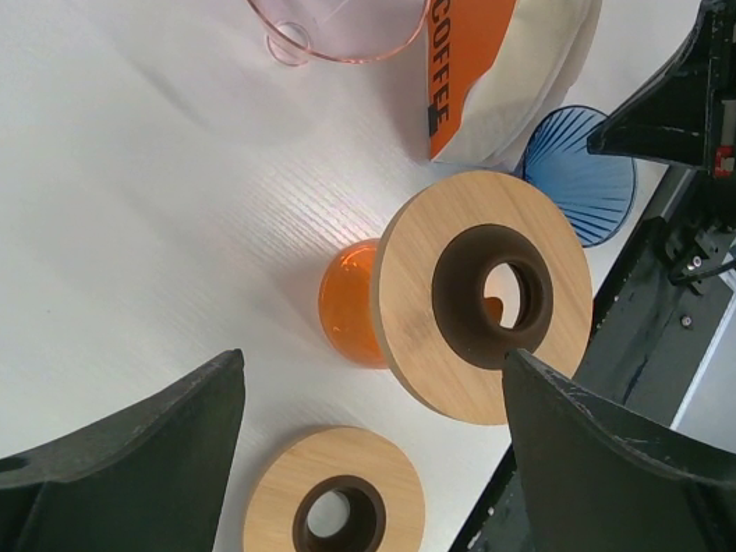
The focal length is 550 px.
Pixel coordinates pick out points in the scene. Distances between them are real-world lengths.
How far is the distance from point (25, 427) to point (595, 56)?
522mm

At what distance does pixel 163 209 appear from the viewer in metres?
0.338

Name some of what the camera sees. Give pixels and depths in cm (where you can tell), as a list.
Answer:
- bag (502, 56): 33.5 cm
- pale wood disc (483, 315): 24.3 cm
- ring (335, 524)

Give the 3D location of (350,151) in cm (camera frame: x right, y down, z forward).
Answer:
(-1.2, -8.8, 38.9)

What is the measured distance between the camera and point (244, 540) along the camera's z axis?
0.310 metres

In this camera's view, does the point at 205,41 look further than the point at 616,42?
No

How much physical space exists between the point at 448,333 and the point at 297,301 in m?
0.146

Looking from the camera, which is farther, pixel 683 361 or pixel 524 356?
pixel 683 361

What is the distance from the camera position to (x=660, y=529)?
6.6 centimetres

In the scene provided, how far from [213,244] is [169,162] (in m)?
0.057

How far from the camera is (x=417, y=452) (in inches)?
15.20

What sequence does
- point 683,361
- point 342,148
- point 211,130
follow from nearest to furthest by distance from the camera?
1. point 211,130
2. point 342,148
3. point 683,361

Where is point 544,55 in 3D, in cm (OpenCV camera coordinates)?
(11.1, -13.9, 34.4)

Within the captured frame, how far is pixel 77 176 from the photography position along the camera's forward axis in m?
0.322

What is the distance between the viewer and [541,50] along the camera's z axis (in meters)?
0.342

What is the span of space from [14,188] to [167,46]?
0.126 meters

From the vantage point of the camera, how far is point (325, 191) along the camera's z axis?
1.244ft

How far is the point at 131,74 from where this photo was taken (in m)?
0.339
